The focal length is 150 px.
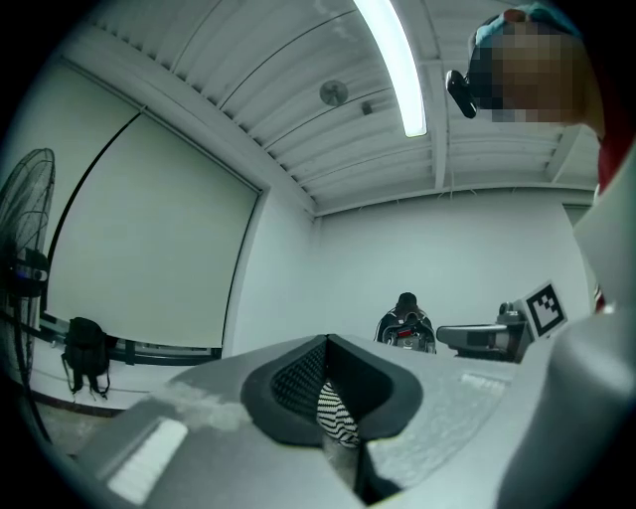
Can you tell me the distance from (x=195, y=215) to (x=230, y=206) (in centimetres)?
41.3

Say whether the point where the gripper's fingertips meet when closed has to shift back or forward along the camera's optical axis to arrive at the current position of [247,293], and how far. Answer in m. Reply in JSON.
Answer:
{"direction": "forward", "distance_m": 1.297}

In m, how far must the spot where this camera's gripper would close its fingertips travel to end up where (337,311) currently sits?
1.883

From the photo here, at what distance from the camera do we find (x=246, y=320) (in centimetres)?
134.8

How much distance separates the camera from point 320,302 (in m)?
2.017

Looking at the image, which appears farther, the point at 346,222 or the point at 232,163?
the point at 346,222

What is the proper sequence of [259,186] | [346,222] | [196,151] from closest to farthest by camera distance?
[196,151] → [259,186] → [346,222]

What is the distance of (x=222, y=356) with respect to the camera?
1206 mm

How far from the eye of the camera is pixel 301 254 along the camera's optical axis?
7.227 ft

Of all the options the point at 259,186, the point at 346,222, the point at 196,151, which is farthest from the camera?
the point at 346,222

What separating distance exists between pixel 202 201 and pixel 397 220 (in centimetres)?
230.9

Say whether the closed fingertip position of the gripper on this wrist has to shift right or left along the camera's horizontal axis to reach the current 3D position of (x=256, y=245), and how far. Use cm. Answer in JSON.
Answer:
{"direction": "left", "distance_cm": 69.5}

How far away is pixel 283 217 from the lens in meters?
1.956

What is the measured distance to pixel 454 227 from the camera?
4.667ft

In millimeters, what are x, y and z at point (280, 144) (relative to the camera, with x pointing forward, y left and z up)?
(1513, 463, 1323)

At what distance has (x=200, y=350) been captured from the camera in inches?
47.18

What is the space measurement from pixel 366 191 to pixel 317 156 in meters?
0.851

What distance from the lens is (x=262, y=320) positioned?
1.510 m

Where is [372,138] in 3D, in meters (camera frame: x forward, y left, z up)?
(1.303, -0.555, 1.243)

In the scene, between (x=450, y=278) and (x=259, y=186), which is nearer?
(x=450, y=278)

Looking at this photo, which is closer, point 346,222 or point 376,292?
point 376,292

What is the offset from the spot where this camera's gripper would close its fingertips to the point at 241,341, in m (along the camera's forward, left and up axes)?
(1.150, 0.772, -0.792)

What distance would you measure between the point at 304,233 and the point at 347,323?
1.441 meters

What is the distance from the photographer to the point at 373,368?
0.063m

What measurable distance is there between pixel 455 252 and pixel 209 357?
2.962m

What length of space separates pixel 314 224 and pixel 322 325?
161.7 centimetres

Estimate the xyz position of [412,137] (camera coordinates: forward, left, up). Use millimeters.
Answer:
(1181, -980, 1245)
